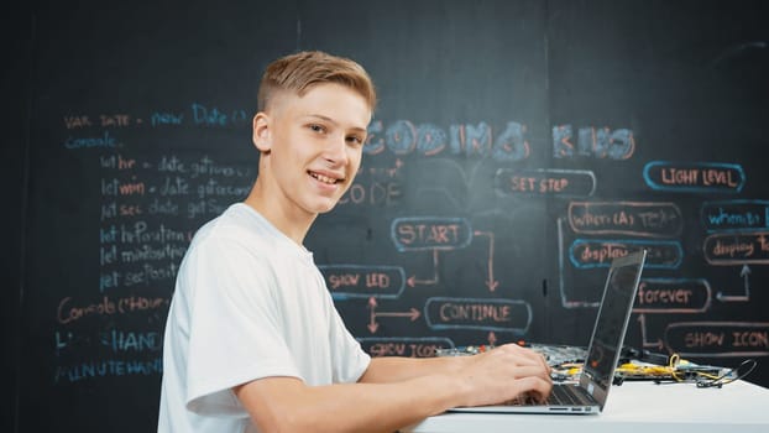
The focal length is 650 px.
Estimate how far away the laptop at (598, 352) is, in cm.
114.7
